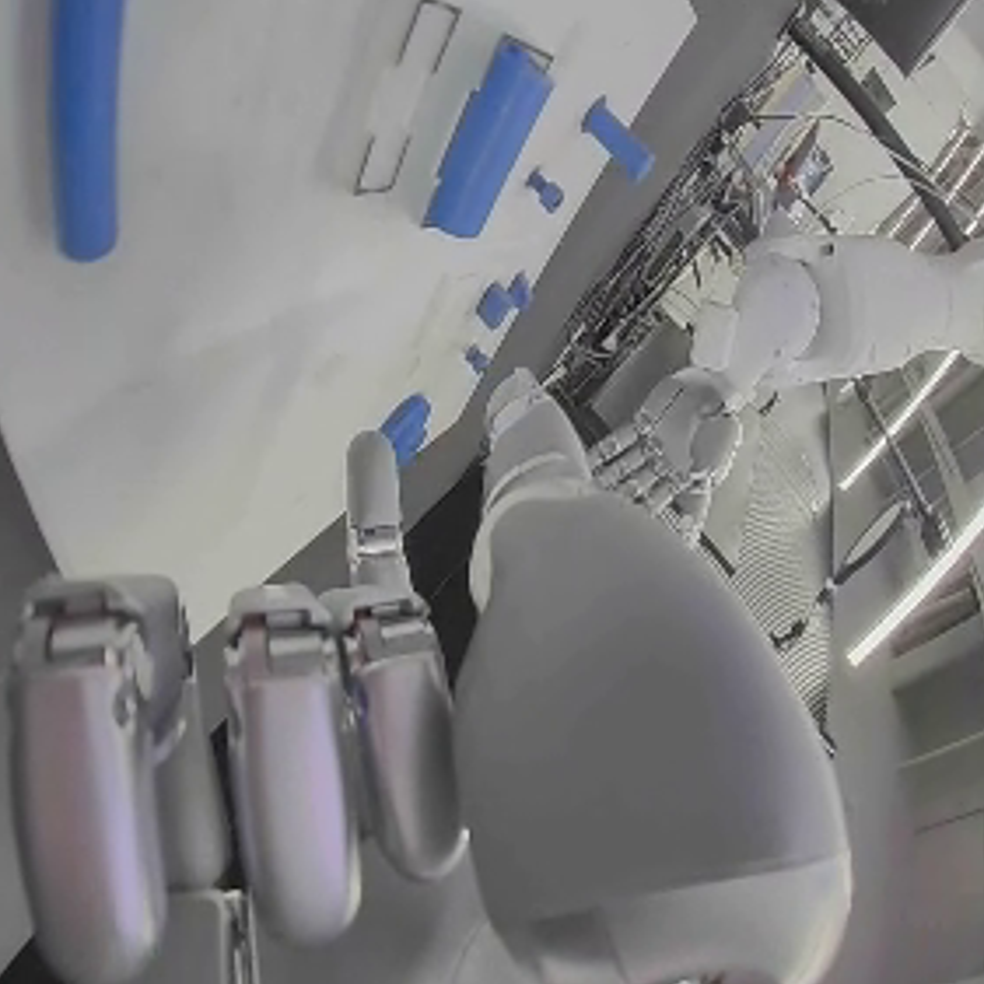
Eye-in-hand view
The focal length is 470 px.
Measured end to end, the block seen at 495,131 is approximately 0.064 m.
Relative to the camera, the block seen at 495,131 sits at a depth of 0.144 m.
